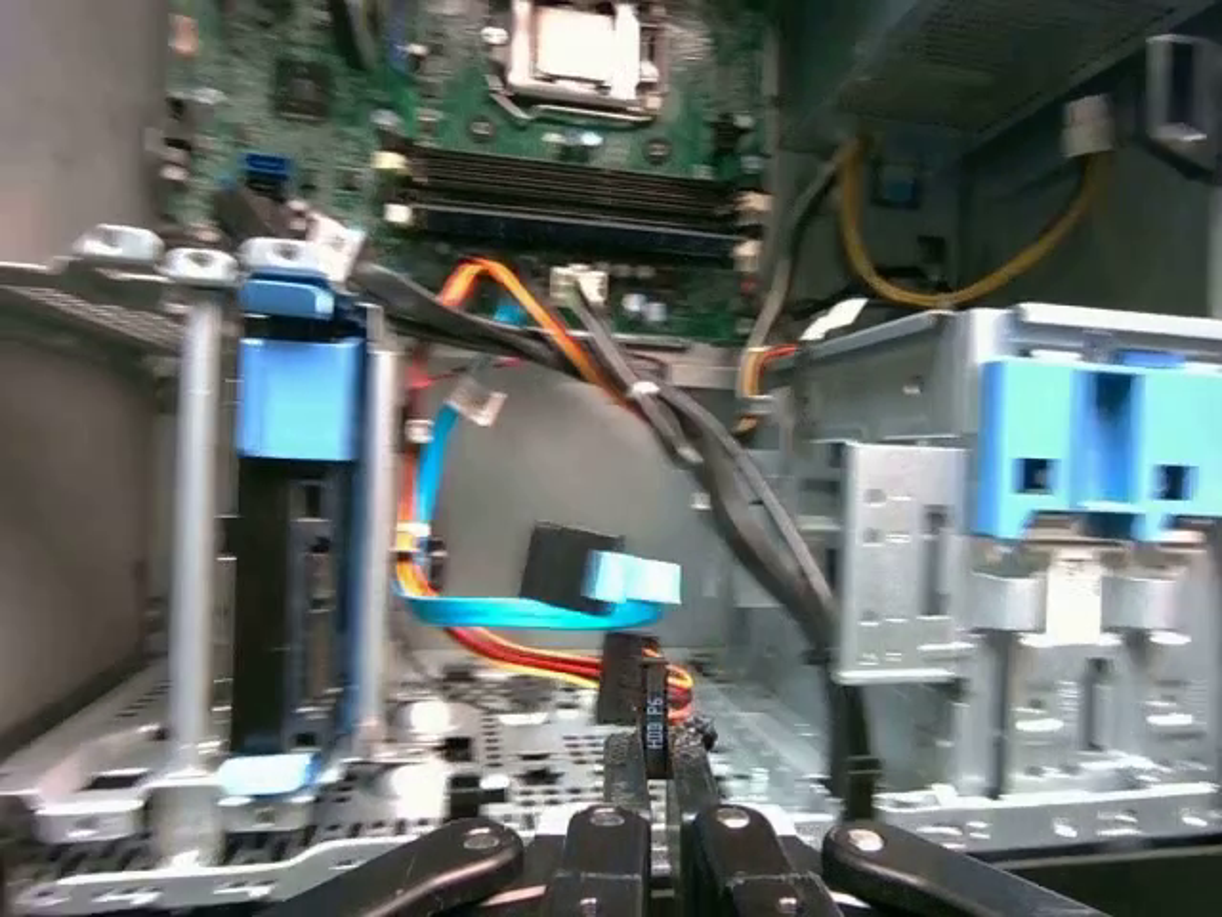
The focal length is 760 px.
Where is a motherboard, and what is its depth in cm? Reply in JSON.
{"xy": [545, 134], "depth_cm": 31.8}
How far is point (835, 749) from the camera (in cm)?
19.6
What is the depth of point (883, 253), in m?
0.36
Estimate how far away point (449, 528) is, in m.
0.33
